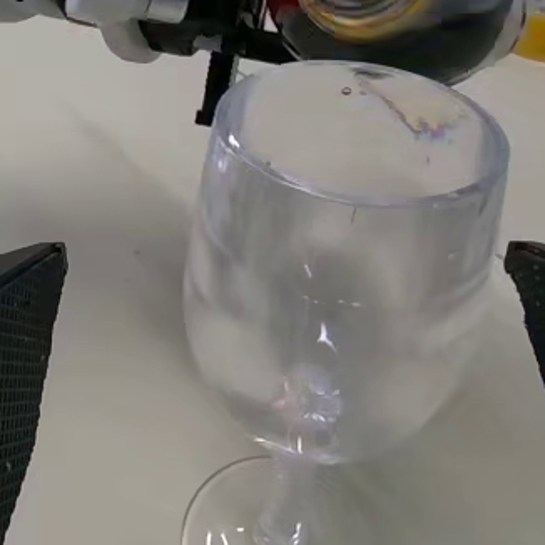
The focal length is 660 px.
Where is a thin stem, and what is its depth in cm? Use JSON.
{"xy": [281, 525], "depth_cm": 22.9}
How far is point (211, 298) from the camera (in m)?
0.146
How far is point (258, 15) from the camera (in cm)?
21.3
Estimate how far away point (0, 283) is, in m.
0.079
